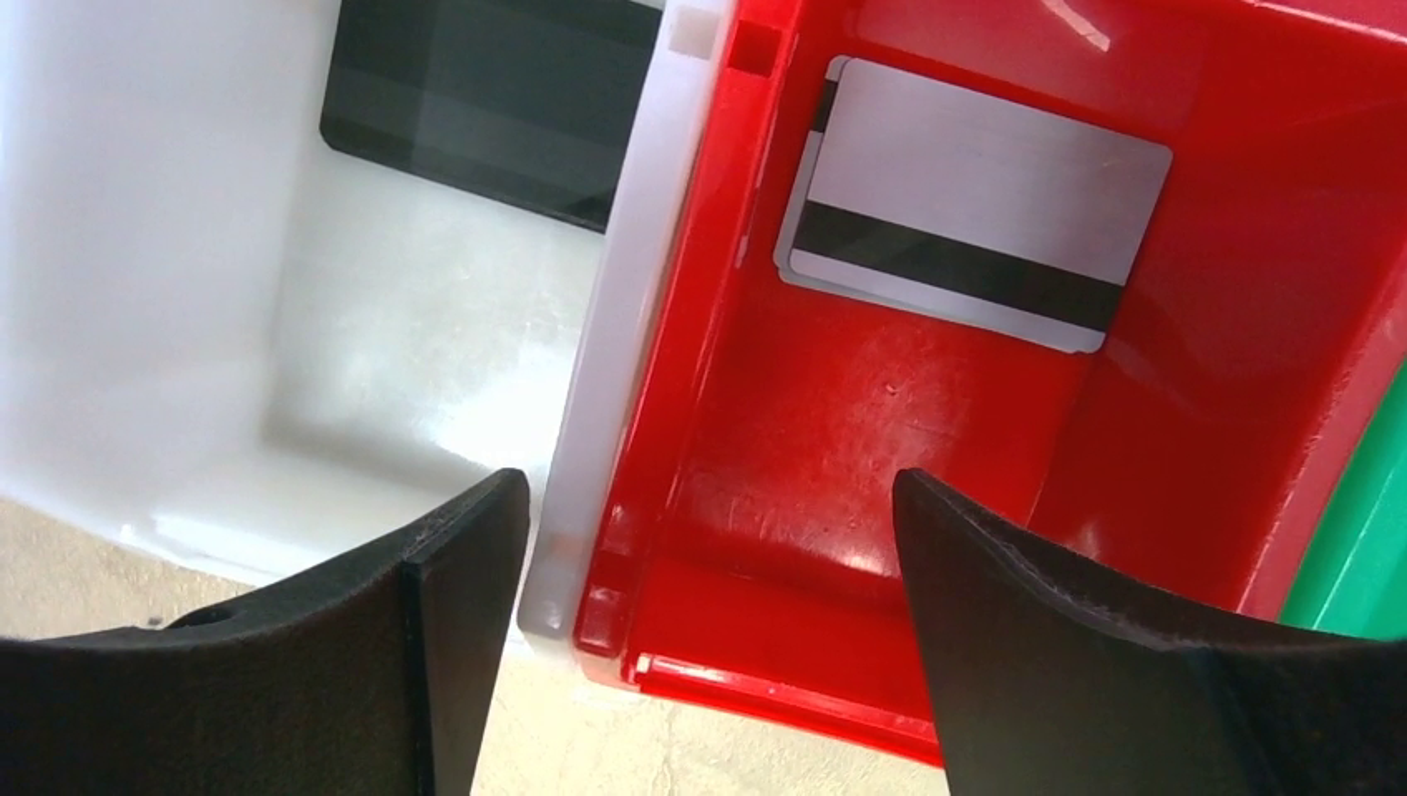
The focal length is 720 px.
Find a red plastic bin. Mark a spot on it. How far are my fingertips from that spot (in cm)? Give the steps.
Where the fingertips would meet: pixel (709, 483), depth ≈ 15.0 cm
Red plastic bin: pixel (1160, 446), depth ≈ 15.8 cm
Ahead = object depth − fingertip depth = 15.8 − 15.0 = 0.8 cm
Right of the fingertips ≈ 10.0 cm
Down from the fingertips ≈ -0.7 cm
Total distance = √(ahead² + right² + down²) = √(0.8² + 10.0² + (-0.7)²) = 10.1 cm
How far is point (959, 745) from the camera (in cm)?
11.2
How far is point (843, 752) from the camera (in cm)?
22.5
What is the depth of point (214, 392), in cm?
18.1
